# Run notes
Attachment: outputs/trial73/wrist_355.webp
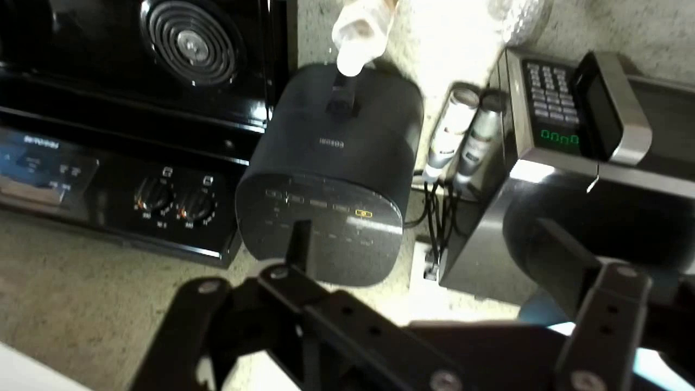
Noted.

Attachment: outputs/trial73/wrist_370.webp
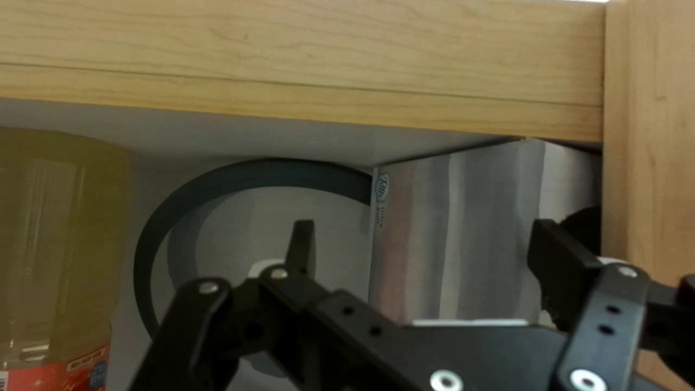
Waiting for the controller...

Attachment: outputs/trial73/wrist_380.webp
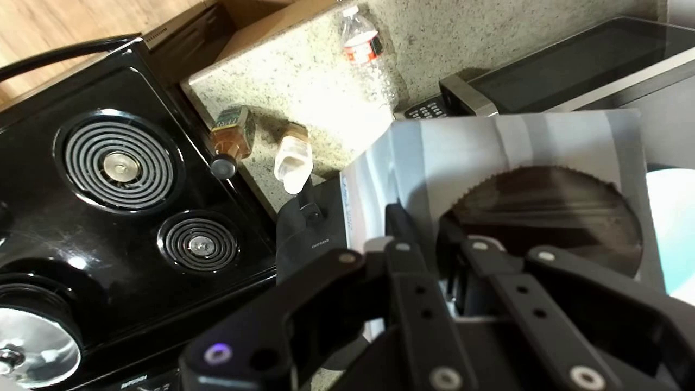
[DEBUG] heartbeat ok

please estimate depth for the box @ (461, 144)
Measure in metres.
around 0.157m
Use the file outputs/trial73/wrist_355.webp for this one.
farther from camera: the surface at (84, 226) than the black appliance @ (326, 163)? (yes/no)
yes
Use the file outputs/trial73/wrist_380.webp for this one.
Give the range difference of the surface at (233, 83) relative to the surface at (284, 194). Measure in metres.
around -0.147m
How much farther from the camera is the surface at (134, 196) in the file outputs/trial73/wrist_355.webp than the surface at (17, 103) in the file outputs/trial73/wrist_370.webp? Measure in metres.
0.483m
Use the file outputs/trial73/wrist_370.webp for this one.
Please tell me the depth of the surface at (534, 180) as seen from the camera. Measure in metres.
around 0.171m
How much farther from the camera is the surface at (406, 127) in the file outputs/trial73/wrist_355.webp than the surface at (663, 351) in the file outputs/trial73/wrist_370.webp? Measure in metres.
0.544m
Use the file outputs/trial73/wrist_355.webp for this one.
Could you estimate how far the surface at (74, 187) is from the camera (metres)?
around 0.675m
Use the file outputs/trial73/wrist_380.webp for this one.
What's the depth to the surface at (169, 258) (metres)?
around 0.893m
